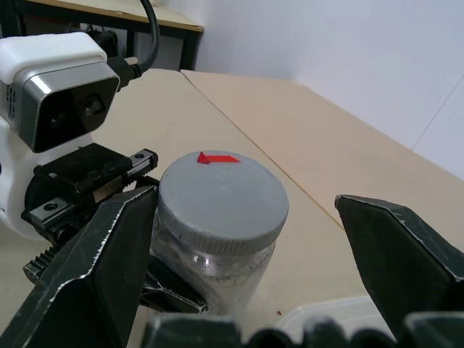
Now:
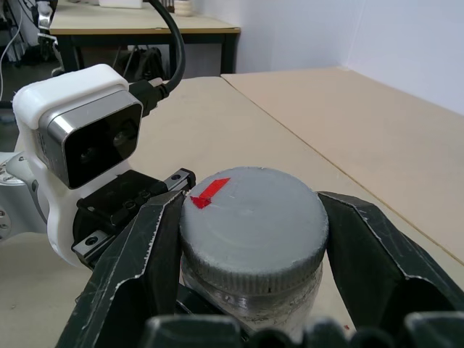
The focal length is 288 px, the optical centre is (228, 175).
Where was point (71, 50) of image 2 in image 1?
[14, 16]
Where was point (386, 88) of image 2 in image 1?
[331, 106]
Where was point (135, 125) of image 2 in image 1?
[101, 100]
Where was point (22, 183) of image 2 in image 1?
out of view
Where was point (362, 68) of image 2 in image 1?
[312, 84]
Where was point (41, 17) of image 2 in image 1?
out of view
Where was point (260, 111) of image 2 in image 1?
[217, 110]
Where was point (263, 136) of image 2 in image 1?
[218, 135]
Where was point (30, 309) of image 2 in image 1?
out of view
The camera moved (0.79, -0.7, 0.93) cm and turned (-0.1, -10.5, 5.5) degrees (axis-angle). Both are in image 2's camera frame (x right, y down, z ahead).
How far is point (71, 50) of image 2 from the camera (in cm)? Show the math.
Same point in image 1: (14, 16)
Lens distortion: small
With the camera's turn undone = (14, 16) rotated by (0.1, 10.5, -5.5) degrees = (75, 49)
Shift in x = 75 - 71 = 4 px, too small to triangulate
Depth ~ 104.2 cm
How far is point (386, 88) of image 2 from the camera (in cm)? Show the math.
Same point in image 1: (331, 106)
Lens distortion: small
With the camera's turn undone = (331, 106) rotated by (0.1, 10.5, -5.5) degrees = (387, 86)
Shift in y = 86 - 88 = -2 px, too small to triangulate
Depth ~ 73.7 cm
